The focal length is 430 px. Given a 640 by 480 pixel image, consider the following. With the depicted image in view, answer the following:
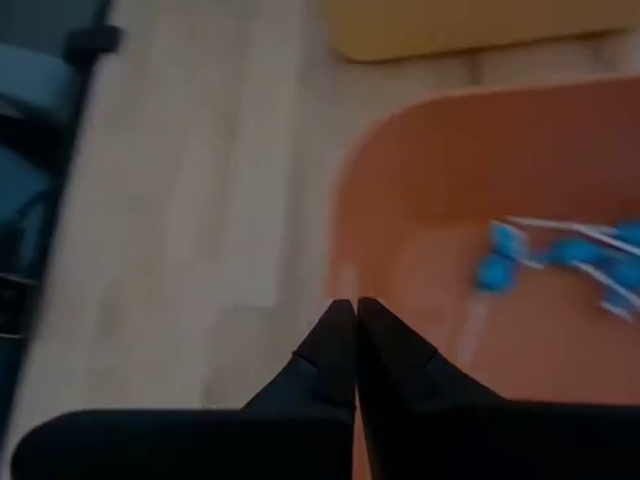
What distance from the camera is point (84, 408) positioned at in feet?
0.959

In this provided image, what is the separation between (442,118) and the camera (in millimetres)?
190

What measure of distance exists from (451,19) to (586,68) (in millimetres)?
98

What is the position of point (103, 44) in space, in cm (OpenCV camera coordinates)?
(-20.1, -18.1, 39.0)

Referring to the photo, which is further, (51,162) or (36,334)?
(51,162)

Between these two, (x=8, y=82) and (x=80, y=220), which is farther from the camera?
(x=8, y=82)

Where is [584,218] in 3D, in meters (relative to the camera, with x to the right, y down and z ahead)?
(0.145, -0.012, 0.242)

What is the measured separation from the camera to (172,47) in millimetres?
382

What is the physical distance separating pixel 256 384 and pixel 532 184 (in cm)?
19.9

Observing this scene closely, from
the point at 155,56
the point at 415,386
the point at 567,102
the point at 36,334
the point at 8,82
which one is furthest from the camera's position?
the point at 8,82

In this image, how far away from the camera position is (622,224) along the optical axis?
24.0cm

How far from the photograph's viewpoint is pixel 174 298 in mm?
306

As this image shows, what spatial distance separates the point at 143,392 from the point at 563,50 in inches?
14.73

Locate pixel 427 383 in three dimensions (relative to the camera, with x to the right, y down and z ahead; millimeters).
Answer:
(16, 21, 64)

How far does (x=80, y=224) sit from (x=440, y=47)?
30.9cm

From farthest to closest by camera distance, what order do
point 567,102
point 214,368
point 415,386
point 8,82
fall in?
point 8,82 → point 214,368 → point 567,102 → point 415,386

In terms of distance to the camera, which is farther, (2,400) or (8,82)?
(8,82)

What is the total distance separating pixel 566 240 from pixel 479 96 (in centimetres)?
11.2

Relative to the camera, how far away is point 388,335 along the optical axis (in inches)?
3.24

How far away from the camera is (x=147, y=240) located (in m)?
0.325

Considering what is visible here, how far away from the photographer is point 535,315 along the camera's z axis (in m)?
0.237

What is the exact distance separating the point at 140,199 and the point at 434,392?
1.061ft

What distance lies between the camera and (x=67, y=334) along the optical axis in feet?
1.031
